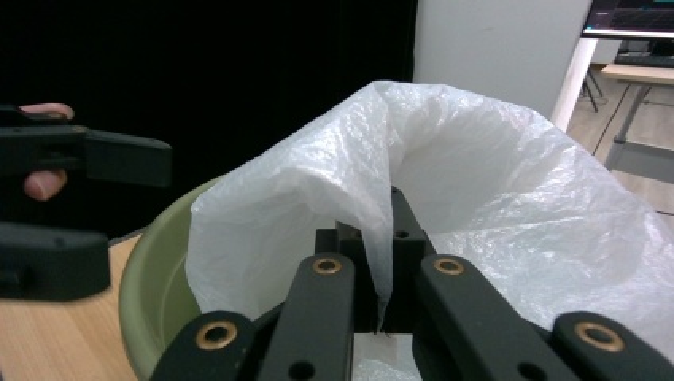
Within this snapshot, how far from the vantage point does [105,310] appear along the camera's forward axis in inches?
15.23

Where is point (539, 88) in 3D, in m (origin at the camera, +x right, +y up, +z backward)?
(0.919, 0.461, -1.553)

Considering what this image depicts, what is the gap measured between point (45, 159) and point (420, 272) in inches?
7.33

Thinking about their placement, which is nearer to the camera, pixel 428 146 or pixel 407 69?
pixel 428 146

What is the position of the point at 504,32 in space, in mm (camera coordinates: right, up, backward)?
(754, 706, -1538)

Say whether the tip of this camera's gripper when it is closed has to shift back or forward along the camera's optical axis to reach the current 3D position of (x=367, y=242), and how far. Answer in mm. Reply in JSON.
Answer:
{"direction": "back", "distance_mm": 31}

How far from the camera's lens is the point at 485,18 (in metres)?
1.56

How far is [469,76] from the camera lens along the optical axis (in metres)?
1.70

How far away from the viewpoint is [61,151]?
169 millimetres

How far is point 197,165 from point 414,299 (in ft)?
4.47

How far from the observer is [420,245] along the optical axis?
0.262ft

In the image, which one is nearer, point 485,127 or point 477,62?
point 485,127

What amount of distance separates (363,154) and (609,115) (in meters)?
3.97

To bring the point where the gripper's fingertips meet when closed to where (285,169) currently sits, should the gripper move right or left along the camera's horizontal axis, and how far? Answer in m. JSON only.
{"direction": "left", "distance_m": 0.022}

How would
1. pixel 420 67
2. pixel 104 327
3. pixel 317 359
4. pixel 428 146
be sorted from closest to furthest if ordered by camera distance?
1. pixel 317 359
2. pixel 428 146
3. pixel 104 327
4. pixel 420 67

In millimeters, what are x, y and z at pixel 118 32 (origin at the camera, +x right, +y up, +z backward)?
(-606, 439, -954)

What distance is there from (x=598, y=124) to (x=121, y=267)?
352.7 centimetres

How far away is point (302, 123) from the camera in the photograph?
1.67 m

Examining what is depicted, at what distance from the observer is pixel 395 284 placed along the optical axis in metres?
0.08

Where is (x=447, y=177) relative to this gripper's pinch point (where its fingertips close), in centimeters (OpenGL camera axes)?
(4.5, 1.3, -5.4)

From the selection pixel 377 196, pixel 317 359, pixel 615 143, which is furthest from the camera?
pixel 615 143

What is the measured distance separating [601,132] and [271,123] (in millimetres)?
2644

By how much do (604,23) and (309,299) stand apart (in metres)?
1.85

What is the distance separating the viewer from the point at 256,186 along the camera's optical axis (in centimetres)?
9.4

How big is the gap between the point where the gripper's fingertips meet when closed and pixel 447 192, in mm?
73

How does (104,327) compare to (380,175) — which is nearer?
(380,175)

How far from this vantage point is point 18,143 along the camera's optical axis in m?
0.16
